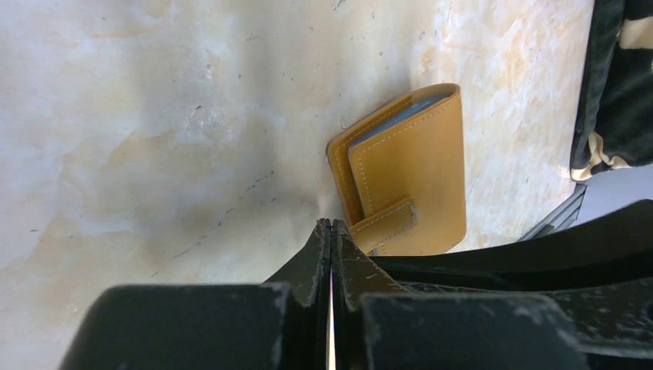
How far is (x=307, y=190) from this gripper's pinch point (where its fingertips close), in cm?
2.1

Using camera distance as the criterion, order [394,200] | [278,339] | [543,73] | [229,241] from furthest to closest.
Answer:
[543,73]
[394,200]
[229,241]
[278,339]

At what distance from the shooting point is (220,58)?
0.111 metres

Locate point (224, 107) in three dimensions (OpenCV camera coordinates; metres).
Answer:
(-0.038, -0.027, 0.116)

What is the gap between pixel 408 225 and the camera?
180 millimetres

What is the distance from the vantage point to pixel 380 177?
6.30 inches

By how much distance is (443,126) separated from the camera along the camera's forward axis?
6.56 inches

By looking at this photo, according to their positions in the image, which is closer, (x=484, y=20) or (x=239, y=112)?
(x=239, y=112)

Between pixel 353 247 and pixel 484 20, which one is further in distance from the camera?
pixel 484 20

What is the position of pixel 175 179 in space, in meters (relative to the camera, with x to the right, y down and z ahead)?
(-0.053, -0.002, 0.111)

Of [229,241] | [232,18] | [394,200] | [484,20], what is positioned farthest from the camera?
[484,20]

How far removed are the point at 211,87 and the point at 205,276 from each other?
0.234 feet

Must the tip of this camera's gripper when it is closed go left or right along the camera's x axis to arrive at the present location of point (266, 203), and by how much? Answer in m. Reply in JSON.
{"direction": "left", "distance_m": 0.027}

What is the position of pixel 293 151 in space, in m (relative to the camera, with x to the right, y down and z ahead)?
(-0.016, -0.014, 0.142)

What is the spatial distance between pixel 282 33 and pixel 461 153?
11.4 centimetres

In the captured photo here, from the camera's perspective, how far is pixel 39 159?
86 millimetres

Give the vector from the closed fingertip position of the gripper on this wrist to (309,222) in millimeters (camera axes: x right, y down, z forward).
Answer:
(-11, -1, 10)

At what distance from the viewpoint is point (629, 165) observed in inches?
18.43

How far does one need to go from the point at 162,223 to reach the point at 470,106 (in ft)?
0.697

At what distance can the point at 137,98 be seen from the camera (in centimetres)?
9.8

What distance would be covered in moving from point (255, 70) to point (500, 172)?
272 mm

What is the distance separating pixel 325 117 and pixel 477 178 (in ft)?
0.612

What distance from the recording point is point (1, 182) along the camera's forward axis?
82 mm

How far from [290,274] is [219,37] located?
0.261 feet

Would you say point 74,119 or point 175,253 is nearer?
point 74,119

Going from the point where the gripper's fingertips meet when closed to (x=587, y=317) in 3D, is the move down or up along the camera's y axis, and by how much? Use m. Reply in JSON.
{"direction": "down", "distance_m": 0.020}

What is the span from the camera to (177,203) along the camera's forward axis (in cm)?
11.4
